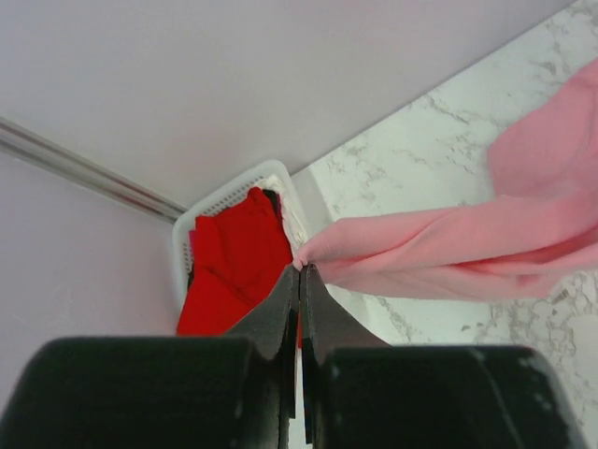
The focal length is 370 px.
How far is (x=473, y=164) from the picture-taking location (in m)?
0.586

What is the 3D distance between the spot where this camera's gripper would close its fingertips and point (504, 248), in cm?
10.8

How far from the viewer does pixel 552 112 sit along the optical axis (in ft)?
1.653

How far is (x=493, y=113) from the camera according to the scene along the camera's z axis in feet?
1.957

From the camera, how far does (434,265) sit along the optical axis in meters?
0.184

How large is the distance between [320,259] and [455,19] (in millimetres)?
554

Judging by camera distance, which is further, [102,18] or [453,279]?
[102,18]

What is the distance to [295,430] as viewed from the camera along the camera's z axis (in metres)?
0.081

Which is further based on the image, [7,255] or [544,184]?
[544,184]

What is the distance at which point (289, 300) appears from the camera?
102mm

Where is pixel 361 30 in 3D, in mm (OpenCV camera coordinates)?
(81, -279, 520)

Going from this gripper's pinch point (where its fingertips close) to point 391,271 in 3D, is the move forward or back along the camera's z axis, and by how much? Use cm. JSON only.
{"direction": "forward", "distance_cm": 3.5}

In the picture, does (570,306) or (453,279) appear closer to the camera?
(453,279)

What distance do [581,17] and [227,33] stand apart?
1.840 ft

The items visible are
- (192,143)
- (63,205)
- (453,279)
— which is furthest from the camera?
(192,143)

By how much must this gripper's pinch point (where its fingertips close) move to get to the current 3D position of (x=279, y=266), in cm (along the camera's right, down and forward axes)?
(-3.8, 4.6, 44.2)

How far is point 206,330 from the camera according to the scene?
0.576 meters

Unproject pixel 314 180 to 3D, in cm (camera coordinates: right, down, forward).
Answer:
(2.0, -9.0, 72.0)

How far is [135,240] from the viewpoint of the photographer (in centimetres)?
61.2

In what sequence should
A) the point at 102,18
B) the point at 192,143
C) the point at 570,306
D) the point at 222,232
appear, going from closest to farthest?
the point at 102,18
the point at 570,306
the point at 192,143
the point at 222,232

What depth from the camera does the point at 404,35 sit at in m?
0.548

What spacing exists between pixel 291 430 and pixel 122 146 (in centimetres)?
58.8

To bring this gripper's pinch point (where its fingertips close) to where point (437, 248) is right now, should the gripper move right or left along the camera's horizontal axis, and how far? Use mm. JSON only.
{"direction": "right", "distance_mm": 66}

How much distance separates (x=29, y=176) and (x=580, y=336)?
2.441 ft

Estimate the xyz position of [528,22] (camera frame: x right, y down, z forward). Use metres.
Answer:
(0.372, -0.337, 0.601)

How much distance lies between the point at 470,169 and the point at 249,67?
0.376 meters

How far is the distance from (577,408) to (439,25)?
0.550 meters
